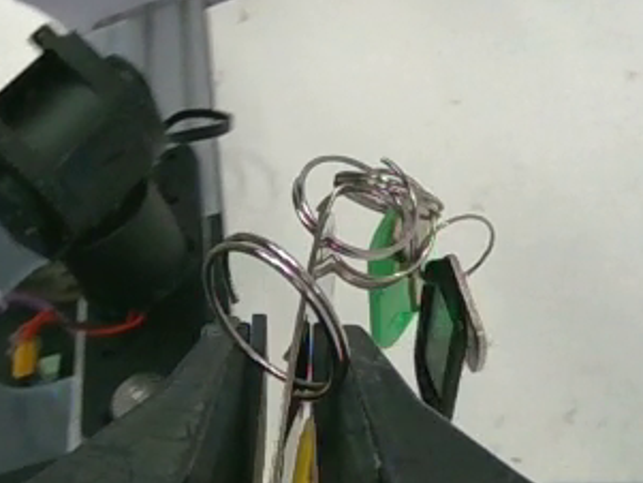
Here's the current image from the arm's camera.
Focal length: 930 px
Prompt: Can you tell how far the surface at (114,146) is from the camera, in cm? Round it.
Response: 42cm

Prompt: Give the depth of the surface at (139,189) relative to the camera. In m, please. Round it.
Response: 0.47m

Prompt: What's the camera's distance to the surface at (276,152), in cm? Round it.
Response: 57cm

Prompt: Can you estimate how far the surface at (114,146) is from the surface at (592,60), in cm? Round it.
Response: 28cm

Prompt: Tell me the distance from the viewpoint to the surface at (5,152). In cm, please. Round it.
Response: 40cm

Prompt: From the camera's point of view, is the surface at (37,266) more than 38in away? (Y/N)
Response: N

